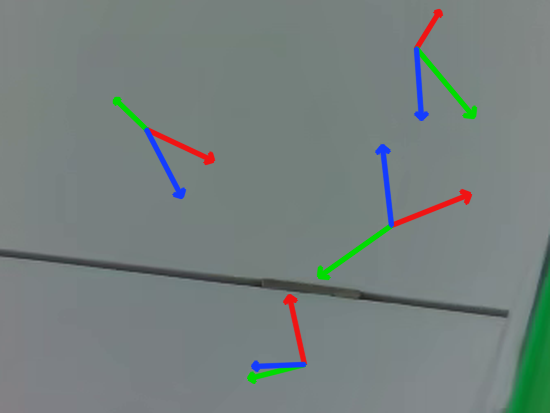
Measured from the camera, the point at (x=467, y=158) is 47.4 centimetres away.
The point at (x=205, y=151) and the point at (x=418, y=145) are 9.9 centimetres apart.
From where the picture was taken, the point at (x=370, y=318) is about 47.1 centimetres away.
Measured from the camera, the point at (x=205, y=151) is 46.6 centimetres away.
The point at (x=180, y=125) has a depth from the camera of 46.5 centimetres.
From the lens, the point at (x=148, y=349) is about 46.7 centimetres away.
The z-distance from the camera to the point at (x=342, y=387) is 46.9 centimetres.
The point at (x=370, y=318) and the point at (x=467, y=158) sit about 8.7 centimetres from each other.
